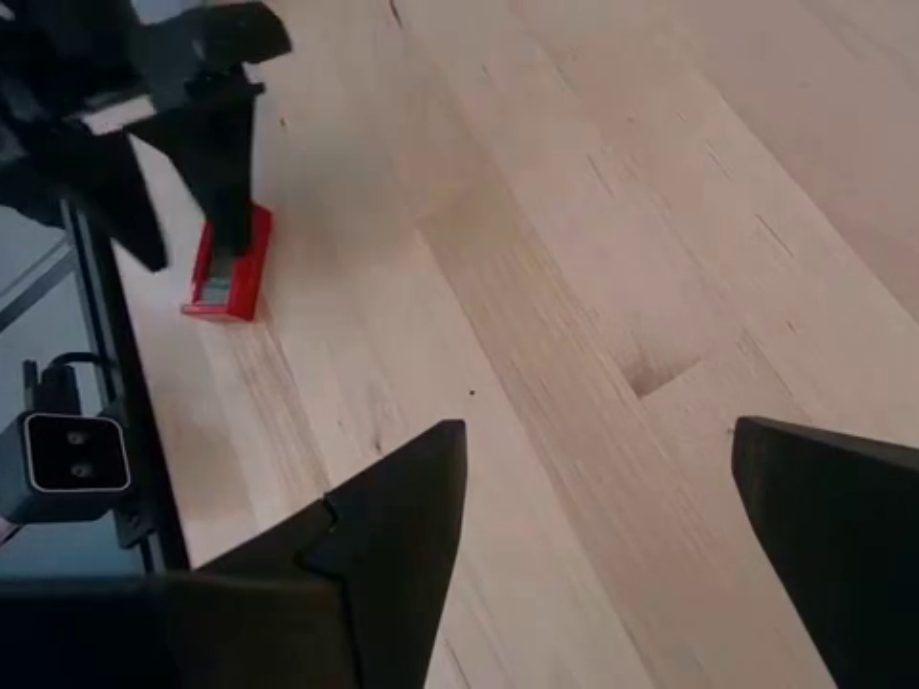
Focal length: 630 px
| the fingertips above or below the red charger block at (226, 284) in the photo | below |
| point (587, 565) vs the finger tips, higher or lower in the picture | lower |
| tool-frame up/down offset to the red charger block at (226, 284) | 3cm down |
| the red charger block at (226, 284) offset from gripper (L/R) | 18cm to the left |
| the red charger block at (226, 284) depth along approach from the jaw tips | 22cm |
